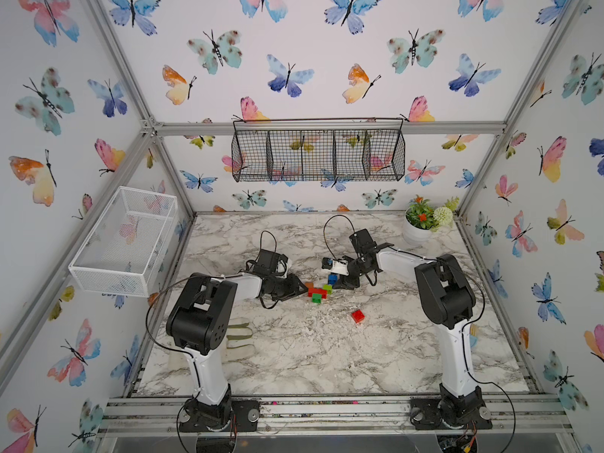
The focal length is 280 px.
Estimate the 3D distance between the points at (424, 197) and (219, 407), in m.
0.897
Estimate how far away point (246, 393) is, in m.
0.794
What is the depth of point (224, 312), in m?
0.528
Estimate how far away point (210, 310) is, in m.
0.517
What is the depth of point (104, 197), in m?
0.724
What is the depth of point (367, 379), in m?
0.815
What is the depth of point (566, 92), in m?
0.752
